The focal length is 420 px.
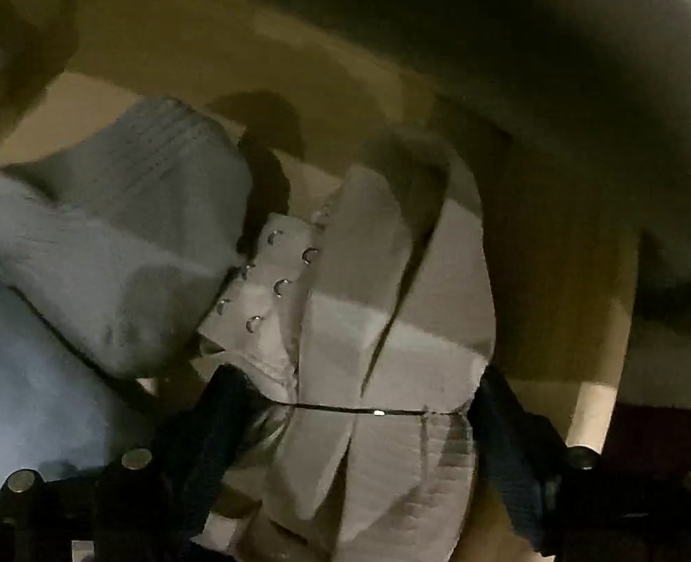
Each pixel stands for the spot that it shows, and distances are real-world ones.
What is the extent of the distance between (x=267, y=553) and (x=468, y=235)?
0.098 m

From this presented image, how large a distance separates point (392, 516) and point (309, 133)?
0.134 m

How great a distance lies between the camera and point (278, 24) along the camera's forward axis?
157 mm

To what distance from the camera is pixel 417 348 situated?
4.03 inches

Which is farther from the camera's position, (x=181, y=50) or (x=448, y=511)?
(x=181, y=50)

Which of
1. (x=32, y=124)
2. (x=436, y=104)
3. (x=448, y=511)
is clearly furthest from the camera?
(x=436, y=104)

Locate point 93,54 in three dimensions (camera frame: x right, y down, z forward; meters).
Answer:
(-0.104, -0.091, 0.134)

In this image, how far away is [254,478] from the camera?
9.3 centimetres

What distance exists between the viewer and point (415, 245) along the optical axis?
10.5 centimetres

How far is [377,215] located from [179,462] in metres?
0.075

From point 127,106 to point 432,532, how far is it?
16.9 cm

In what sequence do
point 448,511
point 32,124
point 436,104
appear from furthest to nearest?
point 436,104, point 32,124, point 448,511

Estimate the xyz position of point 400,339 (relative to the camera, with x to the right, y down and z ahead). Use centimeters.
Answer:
(1.3, 1.4, 10.1)

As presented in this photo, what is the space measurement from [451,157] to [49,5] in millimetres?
189

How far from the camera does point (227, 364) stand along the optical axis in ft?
0.362

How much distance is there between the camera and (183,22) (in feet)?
0.477

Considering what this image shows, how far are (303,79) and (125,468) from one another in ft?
0.492

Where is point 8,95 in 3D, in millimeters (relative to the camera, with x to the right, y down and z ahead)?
(-140, -74, 121)

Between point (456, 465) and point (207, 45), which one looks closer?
point (456, 465)

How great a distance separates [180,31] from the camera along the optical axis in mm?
145

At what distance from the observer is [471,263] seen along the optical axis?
108 mm

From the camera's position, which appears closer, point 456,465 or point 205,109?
point 456,465

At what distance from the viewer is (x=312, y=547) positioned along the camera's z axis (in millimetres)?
87
